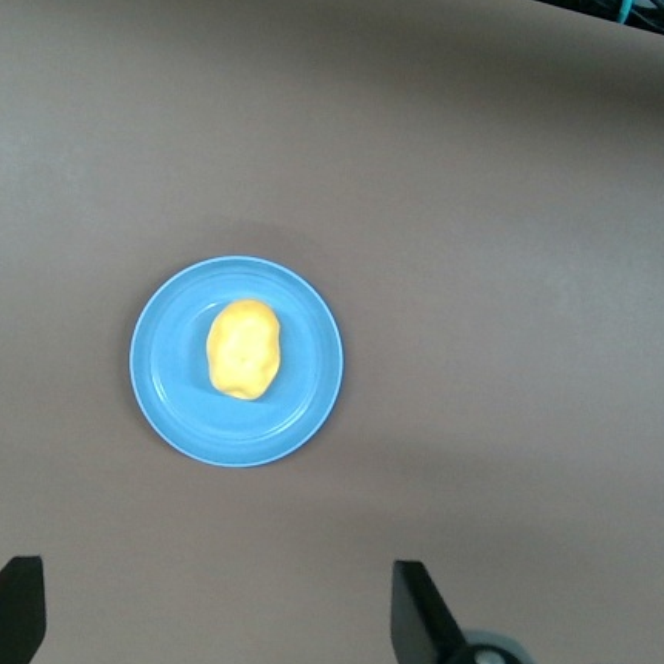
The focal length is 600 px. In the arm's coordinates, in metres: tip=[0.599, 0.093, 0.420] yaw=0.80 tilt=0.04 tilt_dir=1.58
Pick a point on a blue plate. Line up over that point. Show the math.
Blue plate: at (222, 430)
Going straight down, the gripper lands at: (234, 387)
Offset right in the picture ≈ -0.013 m
Offset up in the picture ≈ -0.047 m
Picture right, in the arm's axes = (cos(yaw), sin(yaw)) = (cos(0.80), sin(0.80)) = (0.697, 0.717)
Picture up, in the arm's axes = (-sin(yaw), cos(yaw)) = (-0.717, 0.697)
Move = offset right × picture right + offset up × picture up = -0.013 × (0.697, 0.717) + (-0.047) × (-0.717, 0.697) = (0.025, -0.042) m
Goal = tip + move = (0.599, 0.093) + (0.025, -0.042) = (0.624, 0.051) m
Distance to move = √(0.025² + (-0.042)²) = 0.049 m
Lined up before the move (within 0.02 m)? 0.049 ≥ 0.02, so no
